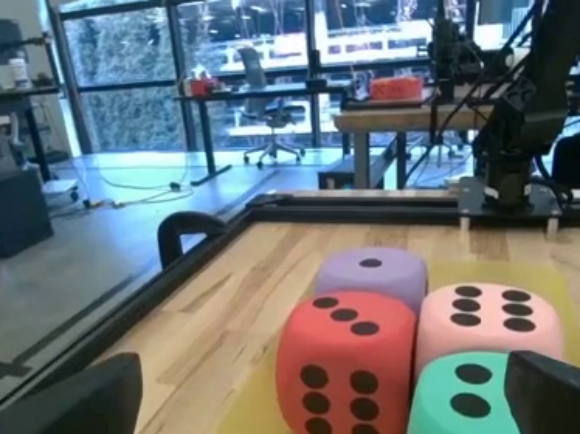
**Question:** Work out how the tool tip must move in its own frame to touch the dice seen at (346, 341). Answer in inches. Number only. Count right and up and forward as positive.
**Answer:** (+1, -3, +6)

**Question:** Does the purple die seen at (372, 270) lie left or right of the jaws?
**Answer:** right

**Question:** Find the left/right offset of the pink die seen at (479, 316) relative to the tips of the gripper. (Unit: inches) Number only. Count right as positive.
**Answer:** +4

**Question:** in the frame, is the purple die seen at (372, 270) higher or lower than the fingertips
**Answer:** higher

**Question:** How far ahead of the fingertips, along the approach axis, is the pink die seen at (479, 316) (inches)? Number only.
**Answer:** 7

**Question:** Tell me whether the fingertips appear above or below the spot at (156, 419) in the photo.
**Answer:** above

